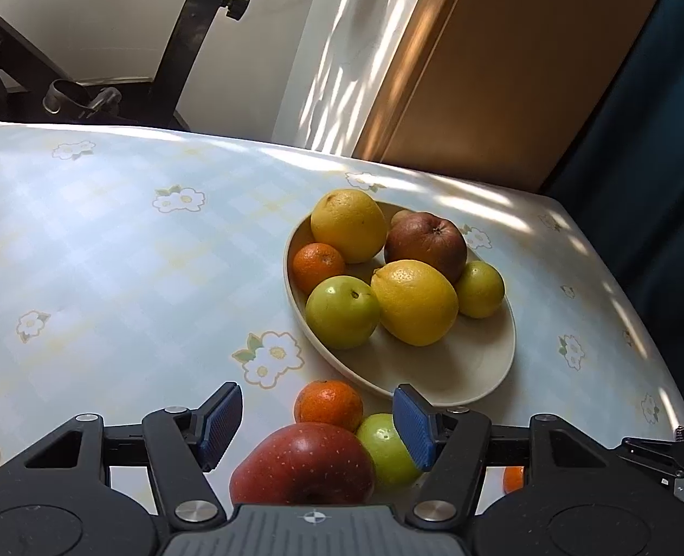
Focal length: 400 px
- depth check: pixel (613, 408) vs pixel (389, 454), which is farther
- pixel (613, 408)
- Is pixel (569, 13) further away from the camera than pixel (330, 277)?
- yes
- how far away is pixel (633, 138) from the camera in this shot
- 50.6 cm
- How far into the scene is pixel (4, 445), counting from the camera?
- 15.1 cm
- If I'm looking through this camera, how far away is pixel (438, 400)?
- 26.3 cm
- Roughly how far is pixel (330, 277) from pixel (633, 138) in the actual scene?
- 58.3 cm
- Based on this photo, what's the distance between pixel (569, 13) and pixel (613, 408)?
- 46.8 cm
